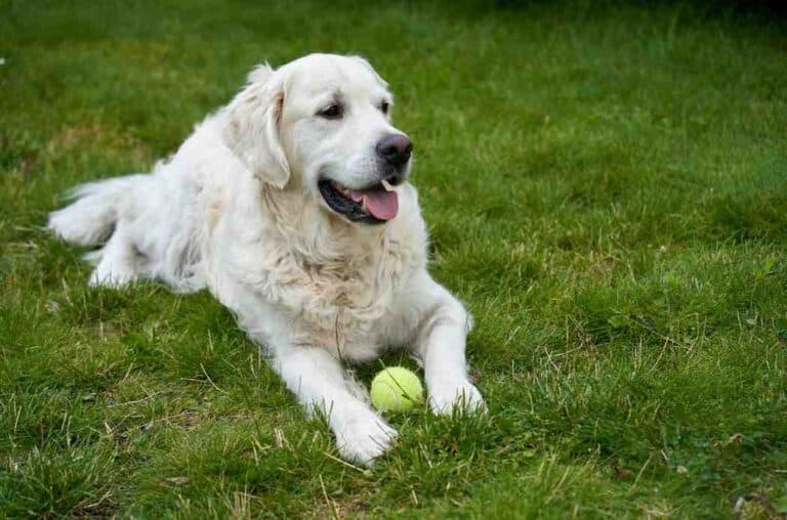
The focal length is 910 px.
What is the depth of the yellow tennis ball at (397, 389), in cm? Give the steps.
Endpoints: (369, 389), (424, 389)
True size ~ 17.7 cm
Size in pixels = 424 - 369 = 55 px
Depth = focal length * true size / size in pixels = 910 * 17.7 / 55 = 292.9 cm
